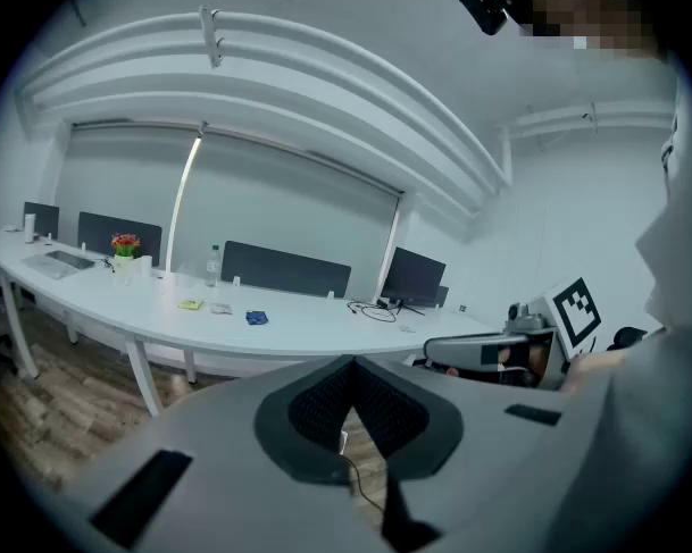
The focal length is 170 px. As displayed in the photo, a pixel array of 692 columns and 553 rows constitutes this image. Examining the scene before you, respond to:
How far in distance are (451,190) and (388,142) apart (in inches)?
32.84

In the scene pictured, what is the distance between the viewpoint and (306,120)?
0.899 m

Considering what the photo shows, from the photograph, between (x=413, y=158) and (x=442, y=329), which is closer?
(x=442, y=329)

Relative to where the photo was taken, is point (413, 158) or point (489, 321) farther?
point (489, 321)

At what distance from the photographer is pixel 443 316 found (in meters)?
1.428

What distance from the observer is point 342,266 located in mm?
1152

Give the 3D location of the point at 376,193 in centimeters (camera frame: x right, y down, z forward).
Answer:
(26.9, -73.7, 141.4)

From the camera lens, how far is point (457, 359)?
14.6cm

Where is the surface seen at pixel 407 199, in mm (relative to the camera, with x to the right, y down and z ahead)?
(561, -711, 1438)

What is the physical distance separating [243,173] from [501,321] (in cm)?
248.1

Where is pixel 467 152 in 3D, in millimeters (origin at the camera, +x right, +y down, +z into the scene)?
(1128, -1158, 1173)

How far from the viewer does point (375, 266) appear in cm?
157.1

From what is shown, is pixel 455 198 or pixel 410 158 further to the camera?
pixel 455 198

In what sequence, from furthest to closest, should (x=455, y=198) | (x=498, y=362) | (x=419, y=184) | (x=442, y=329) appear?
1. (x=455, y=198)
2. (x=419, y=184)
3. (x=442, y=329)
4. (x=498, y=362)

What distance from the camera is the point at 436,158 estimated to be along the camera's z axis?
119.8 centimetres

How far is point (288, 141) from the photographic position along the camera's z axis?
40.29 inches

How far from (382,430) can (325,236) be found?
134.1cm

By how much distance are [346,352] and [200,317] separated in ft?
1.806

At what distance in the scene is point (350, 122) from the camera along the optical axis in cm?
95.1

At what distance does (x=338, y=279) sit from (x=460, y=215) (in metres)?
1.596

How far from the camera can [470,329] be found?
3.850 ft

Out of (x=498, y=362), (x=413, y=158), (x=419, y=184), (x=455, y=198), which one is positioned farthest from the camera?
(x=455, y=198)

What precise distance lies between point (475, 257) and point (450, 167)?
98.6cm
